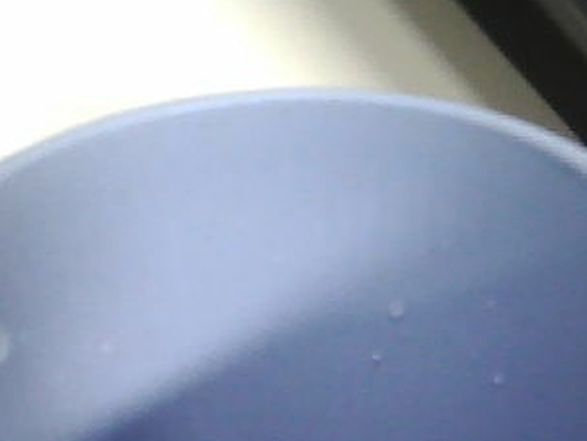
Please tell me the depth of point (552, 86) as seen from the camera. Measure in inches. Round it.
That's 12 inches.
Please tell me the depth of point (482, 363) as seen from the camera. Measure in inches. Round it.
That's 5 inches.
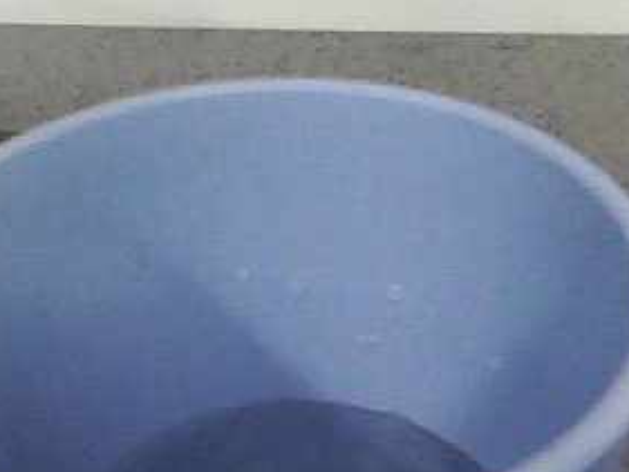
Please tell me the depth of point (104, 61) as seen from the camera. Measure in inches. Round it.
That's 16 inches.
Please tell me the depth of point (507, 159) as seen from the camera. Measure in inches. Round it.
That's 5 inches.
